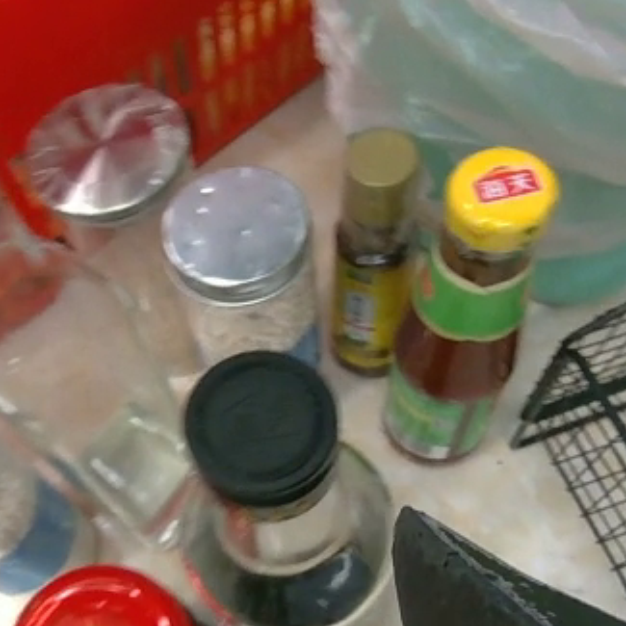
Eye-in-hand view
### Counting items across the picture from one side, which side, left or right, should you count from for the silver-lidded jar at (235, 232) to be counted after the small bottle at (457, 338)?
right

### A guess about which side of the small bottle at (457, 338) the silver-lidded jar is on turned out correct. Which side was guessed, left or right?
left

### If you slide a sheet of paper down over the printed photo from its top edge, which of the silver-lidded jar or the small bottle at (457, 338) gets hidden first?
the silver-lidded jar

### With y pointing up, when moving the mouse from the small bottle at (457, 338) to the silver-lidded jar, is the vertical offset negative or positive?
positive

